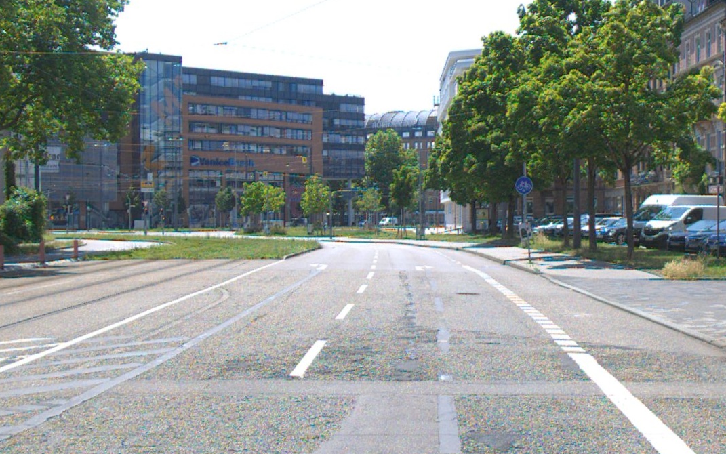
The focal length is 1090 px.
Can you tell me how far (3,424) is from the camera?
323 inches

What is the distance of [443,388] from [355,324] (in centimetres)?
566

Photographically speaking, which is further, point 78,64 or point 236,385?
point 78,64

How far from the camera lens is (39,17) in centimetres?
3970

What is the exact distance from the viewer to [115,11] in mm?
56188

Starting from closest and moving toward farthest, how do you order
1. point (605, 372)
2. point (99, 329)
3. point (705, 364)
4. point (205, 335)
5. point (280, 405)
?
point (280, 405) → point (605, 372) → point (705, 364) → point (205, 335) → point (99, 329)

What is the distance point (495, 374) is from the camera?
35.4 feet

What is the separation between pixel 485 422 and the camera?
8343 mm

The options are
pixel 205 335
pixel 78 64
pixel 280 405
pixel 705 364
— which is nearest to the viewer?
pixel 280 405

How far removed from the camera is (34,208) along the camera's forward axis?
2759 inches

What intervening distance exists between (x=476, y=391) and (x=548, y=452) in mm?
2584

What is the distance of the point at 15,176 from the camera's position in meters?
72.7

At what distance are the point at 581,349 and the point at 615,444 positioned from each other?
18.1 feet

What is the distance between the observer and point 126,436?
7815 millimetres

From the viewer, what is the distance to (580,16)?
146 feet

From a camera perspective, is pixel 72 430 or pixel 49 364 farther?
pixel 49 364

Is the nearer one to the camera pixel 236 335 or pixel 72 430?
pixel 72 430

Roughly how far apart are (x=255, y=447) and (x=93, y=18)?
46.4 metres

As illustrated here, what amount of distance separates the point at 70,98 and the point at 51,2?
9923mm

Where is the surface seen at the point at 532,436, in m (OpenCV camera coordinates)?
(1.21, 1.42, 7.77)

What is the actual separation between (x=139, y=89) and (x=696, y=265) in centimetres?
3555

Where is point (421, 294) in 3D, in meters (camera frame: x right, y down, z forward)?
(1.18, 1.28, 21.85)

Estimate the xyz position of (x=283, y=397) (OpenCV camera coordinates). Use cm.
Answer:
(-68, 138, 942)
